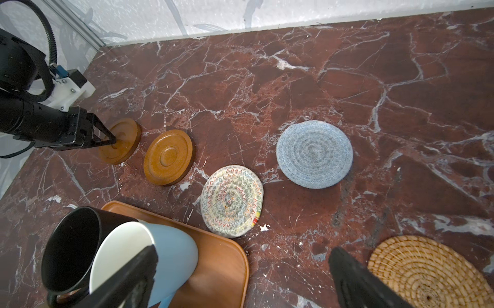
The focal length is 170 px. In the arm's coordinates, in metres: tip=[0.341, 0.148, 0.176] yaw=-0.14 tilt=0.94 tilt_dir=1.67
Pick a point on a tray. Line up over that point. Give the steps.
Tray: pixel (222, 266)
Going straight down, the gripper lands at: (276, 245)
Gap right in the picture ~ -0.078 m
Gap up in the picture ~ -0.025 m
Picture right, in the arm's axes = (cos(yaw), sin(yaw)) = (cos(-0.14), sin(-0.14)) = (0.990, -0.140)
Picture up, in the arm's axes = (-sin(yaw), cos(yaw)) = (0.140, 0.990)
Move = gap right * picture right + gap up * picture up = -0.078 * (0.990, -0.140) + (-0.025) * (0.140, 0.990) = (-0.081, -0.014) m
Target = tip + move = (0.341, 0.148) + (-0.081, -0.014) = (0.260, 0.134) m
Length of the move = sqrt((-0.081)**2 + (-0.014)**2) = 0.082 m
Lined up to begin with (within 0.02 m)? 0.082 >= 0.02, so no
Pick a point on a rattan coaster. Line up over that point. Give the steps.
Rattan coaster: pixel (428, 272)
Going straight down, the gripper lands at: (276, 245)
Gap right in the picture ~ 0.160 m
Gap up in the picture ~ -0.024 m
Picture right, in the arm's axes = (cos(yaw), sin(yaw)) = (cos(-0.14), sin(-0.14)) = (0.990, -0.140)
Picture up, in the arm's axes = (-sin(yaw), cos(yaw)) = (0.140, 0.990)
Move = gap right * picture right + gap up * picture up = 0.160 * (0.990, -0.140) + (-0.024) * (0.140, 0.990) = (0.155, -0.046) m
Target = tip + move = (0.341, 0.148) + (0.155, -0.046) = (0.496, 0.102) m
Length of the move = sqrt(0.155**2 + (-0.046)**2) = 0.162 m
Lined up to begin with (within 0.02 m)? 0.162 >= 0.02, so no
